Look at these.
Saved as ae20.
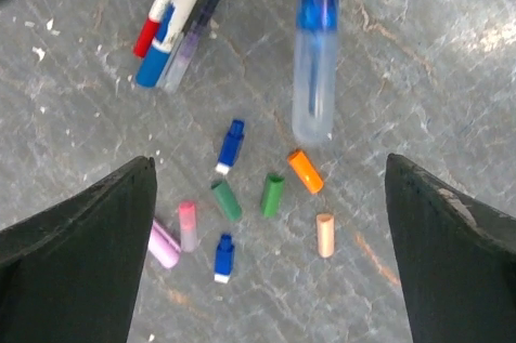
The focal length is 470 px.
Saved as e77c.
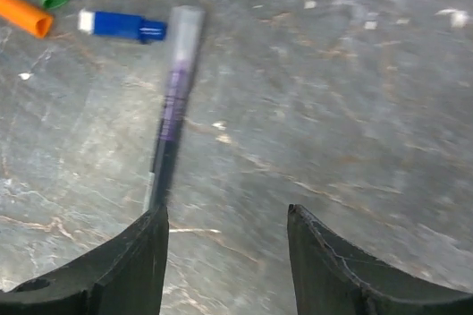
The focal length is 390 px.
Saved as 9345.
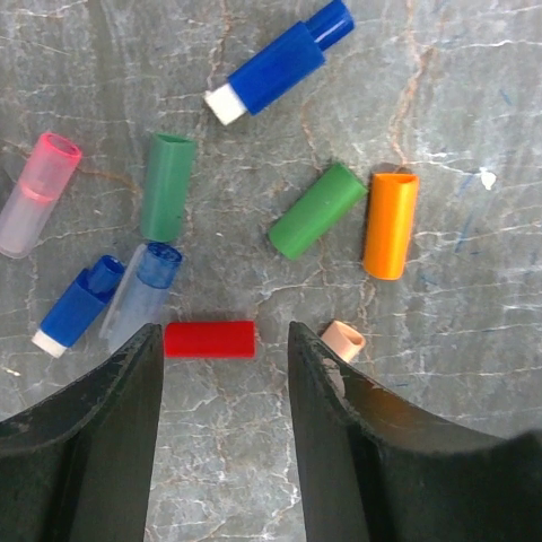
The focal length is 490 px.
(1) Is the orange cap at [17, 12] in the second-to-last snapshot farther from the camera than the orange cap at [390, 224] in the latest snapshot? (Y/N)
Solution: Y
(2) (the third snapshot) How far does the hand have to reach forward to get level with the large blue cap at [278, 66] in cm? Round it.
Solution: About 4 cm
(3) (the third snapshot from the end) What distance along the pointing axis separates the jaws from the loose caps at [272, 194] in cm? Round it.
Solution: About 9 cm
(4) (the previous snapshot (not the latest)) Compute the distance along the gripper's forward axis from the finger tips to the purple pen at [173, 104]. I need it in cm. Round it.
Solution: About 7 cm
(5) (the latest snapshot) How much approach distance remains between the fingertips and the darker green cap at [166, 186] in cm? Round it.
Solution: About 3 cm
